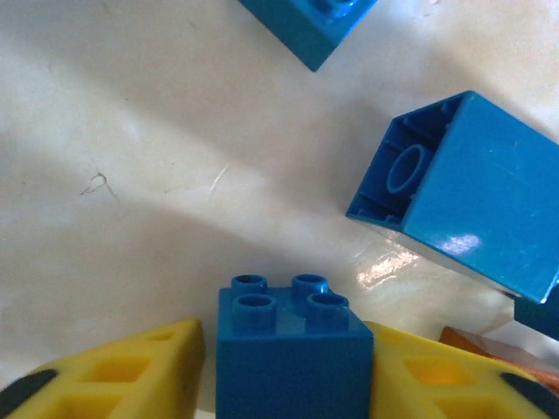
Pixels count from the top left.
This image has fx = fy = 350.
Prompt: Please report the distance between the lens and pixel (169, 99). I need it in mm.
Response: It's about 89 millimeters away.

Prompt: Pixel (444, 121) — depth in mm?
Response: Estimated at 79 millimeters.

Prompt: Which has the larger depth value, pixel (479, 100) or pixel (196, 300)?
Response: I think pixel (196, 300).

